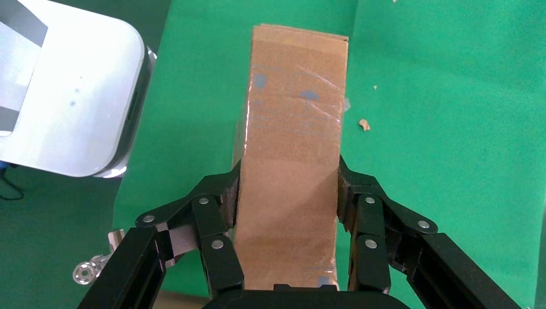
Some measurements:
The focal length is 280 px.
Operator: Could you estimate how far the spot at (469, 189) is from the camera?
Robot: Estimated at 0.391 metres.
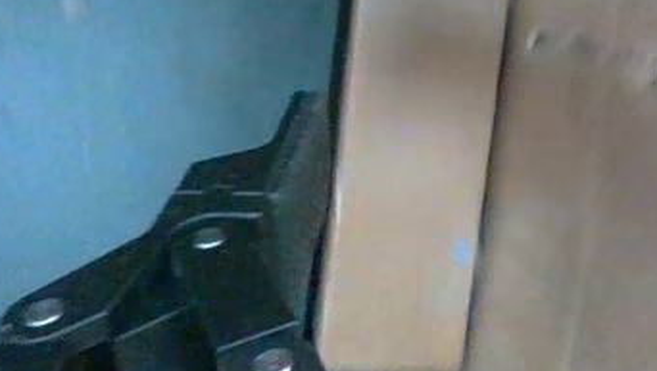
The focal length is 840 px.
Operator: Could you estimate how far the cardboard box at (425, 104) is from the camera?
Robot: Estimated at 0.276 metres.
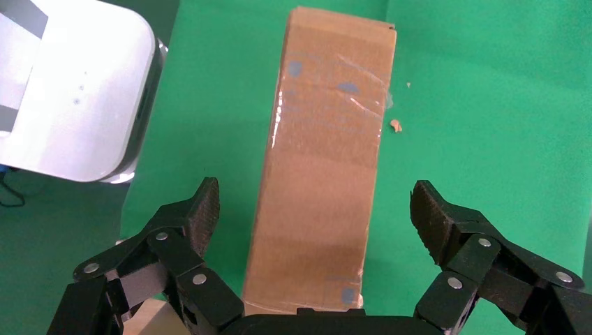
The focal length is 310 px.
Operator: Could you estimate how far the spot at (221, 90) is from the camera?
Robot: Estimated at 0.388 metres.
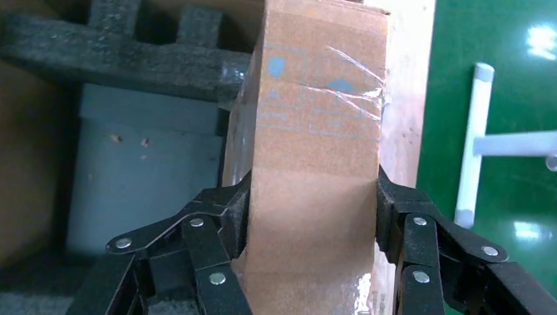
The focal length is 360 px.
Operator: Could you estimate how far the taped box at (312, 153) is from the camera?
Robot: Estimated at 0.144 metres.
